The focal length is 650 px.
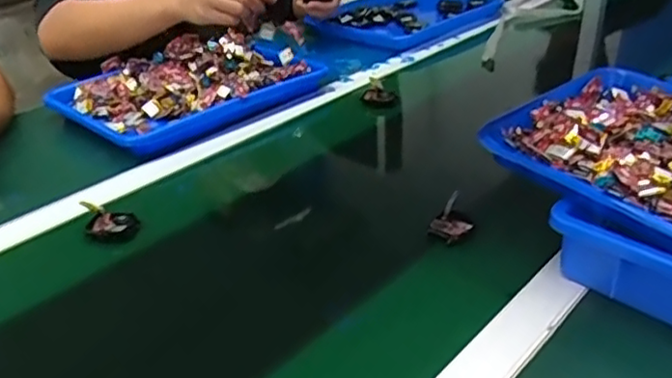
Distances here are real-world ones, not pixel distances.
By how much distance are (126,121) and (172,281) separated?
1.977 feet

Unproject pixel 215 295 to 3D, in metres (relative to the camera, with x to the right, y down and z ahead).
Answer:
(-0.254, 0.226, 1.380)

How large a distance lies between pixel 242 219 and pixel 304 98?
0.588m

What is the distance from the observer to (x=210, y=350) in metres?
1.395

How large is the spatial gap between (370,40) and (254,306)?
2.082 ft

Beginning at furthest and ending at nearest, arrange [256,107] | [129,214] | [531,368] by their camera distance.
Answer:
[256,107] > [129,214] > [531,368]

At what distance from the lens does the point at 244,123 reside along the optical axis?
806mm

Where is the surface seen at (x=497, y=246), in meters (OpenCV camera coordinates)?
(0.147, 0.052, 0.595)

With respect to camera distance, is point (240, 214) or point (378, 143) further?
point (378, 143)

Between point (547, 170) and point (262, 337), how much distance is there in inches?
40.11

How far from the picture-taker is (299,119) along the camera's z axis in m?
0.899

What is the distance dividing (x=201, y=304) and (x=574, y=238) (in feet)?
3.322

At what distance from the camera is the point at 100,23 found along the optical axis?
946 mm

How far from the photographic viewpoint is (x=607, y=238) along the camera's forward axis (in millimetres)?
485

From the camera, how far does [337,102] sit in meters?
0.886

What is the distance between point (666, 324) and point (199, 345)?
107.9 centimetres

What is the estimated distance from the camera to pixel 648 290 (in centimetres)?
47.8

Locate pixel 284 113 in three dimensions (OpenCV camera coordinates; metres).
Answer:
(-0.067, -0.098, 0.844)

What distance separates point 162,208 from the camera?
0.664 meters

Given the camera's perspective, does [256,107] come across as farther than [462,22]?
No

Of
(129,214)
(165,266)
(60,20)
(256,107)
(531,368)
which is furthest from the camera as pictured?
(165,266)

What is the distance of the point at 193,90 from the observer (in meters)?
0.875

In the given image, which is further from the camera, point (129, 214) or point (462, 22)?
point (462, 22)
